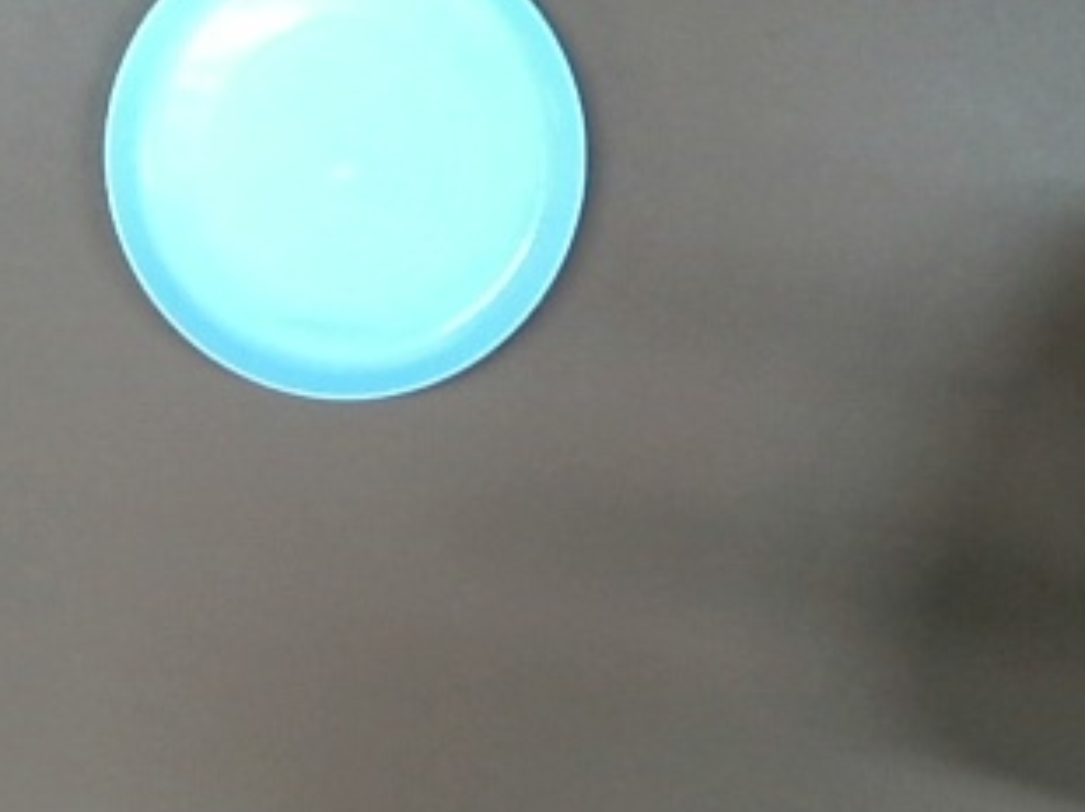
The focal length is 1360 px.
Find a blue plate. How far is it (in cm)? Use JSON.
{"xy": [344, 106], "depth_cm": 52.6}
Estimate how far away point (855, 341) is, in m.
0.553
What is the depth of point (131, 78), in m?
0.518
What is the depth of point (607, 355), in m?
0.556
